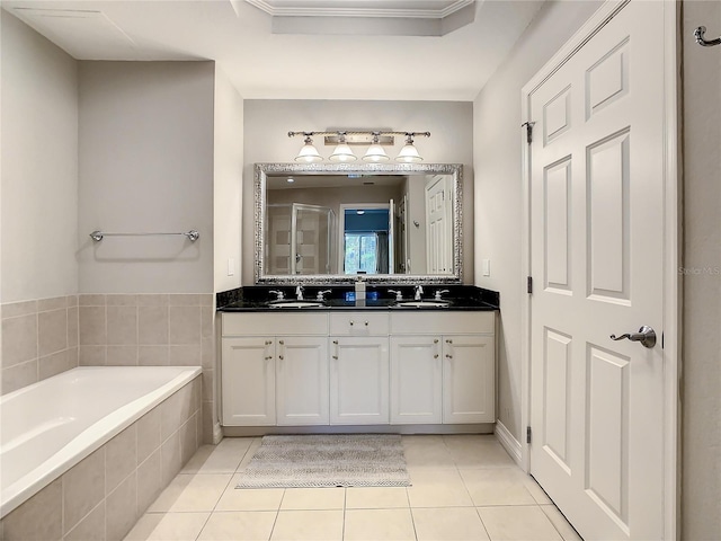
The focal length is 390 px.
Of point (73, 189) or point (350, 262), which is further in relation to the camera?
point (350, 262)

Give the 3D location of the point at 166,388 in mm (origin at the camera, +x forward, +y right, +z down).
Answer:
(2035, -1002, 607)

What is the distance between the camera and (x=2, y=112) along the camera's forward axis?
6.21ft

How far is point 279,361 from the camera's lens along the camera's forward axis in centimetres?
253

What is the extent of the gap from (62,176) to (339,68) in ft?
5.84

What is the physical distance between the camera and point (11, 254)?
1950mm

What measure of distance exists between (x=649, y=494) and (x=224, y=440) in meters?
2.24

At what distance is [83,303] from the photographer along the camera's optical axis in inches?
95.2

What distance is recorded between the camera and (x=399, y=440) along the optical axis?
251 cm

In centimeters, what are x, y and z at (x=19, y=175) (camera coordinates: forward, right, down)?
(200, -173, -48)

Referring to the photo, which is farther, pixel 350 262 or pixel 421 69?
pixel 350 262

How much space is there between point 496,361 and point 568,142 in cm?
145

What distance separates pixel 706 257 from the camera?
1.03 m

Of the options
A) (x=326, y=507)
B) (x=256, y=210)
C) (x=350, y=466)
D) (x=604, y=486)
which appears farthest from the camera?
(x=256, y=210)

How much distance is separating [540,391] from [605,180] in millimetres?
1058

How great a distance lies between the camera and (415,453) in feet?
7.72

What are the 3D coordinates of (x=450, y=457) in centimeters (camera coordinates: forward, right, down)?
(232, 53, 110)

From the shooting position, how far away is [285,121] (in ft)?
9.93

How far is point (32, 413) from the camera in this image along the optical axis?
199 centimetres

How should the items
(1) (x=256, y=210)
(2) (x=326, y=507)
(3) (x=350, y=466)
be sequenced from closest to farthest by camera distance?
1. (2) (x=326, y=507)
2. (3) (x=350, y=466)
3. (1) (x=256, y=210)

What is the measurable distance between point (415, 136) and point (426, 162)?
218mm

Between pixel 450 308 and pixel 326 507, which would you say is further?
pixel 450 308

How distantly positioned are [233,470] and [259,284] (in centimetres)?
130
